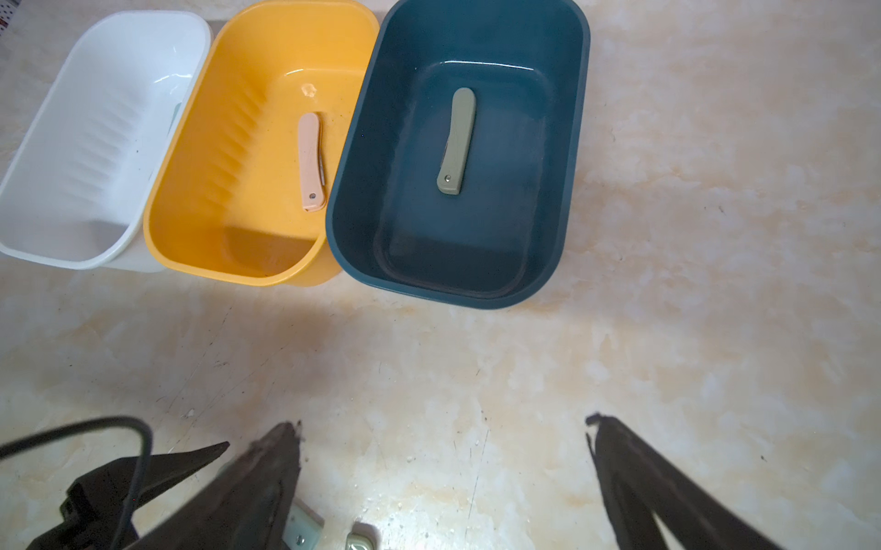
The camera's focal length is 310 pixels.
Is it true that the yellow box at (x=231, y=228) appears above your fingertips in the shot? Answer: Yes.
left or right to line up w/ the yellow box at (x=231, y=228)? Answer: Should be left.
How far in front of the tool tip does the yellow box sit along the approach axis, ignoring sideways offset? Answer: About 232 mm, forward only.
